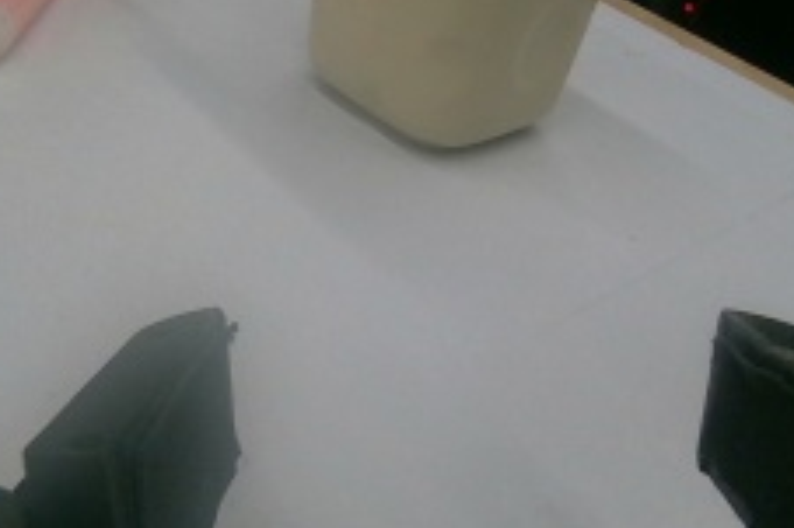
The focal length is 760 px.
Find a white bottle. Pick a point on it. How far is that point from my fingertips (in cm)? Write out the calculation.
Where the fingertips would meet: at (468, 383), depth ≈ 11.2 cm
White bottle: at (452, 5), depth ≈ 22.9 cm
Forward = object depth - fingertip depth = 22.9 - 11.2 = 11.7 cm
Right of the fingertips ≈ 0.5 cm
Down from the fingertips ≈ -10.7 cm
Straight-line distance = √(forward² + right² + down²) = √(11.7² + 0.5² + (-10.7)²) = 15.9 cm
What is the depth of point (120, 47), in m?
0.28
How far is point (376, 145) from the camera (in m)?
0.27
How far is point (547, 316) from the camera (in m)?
0.21
